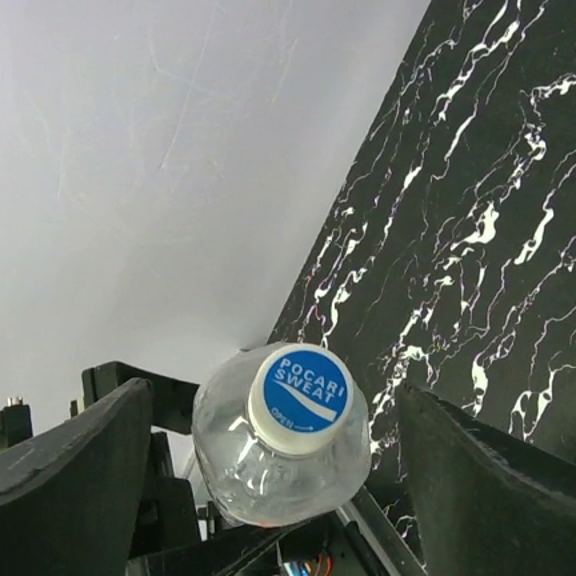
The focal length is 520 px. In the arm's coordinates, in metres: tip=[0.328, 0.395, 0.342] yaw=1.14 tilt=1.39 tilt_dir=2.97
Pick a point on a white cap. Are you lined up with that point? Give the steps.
White cap: at (300, 394)
Spot straight below the gripper: (277, 393)
Error right in the image ~ 0.002 m
Error up in the image ~ 0.001 m
Image right, in the arm's axes = (cos(yaw), sin(yaw)) = (cos(1.14), sin(1.14)) = (0.418, 0.909)
Image up, in the arm's axes = (-sin(yaw), cos(yaw)) = (-0.909, 0.418)
Move = error right * image right + error up * image up = 0.002 * (0.418, 0.909) + 0.001 * (-0.909, 0.418) = (0.000, 0.002) m
New position = tip + move = (0.328, 0.395) + (0.000, 0.002) = (0.328, 0.397) m
Length of the move = sqrt(0.000**2 + 0.002**2) = 0.002 m
Lined up (within 0.02 m)? 0.002 < 0.02, so yes
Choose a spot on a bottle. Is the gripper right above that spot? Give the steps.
Bottle: at (280, 414)
Spot straight below the gripper: (277, 393)
Error right in the image ~ -0.001 m
Error up in the image ~ -0.005 m
Image right, in the arm's axes = (cos(yaw), sin(yaw)) = (cos(1.14), sin(1.14)) = (0.418, 0.909)
Image up, in the arm's axes = (-sin(yaw), cos(yaw)) = (-0.909, 0.418)
Move = error right * image right + error up * image up = -0.001 * (0.418, 0.909) + (-0.005) * (-0.909, 0.418) = (0.004, -0.003) m
New position = tip + move = (0.328, 0.395) + (0.004, -0.003) = (0.332, 0.392) m
Length of the move = sqrt(0.004**2 + (-0.003)**2) = 0.005 m
Lined up (within 0.02 m)? 0.005 < 0.02, so yes
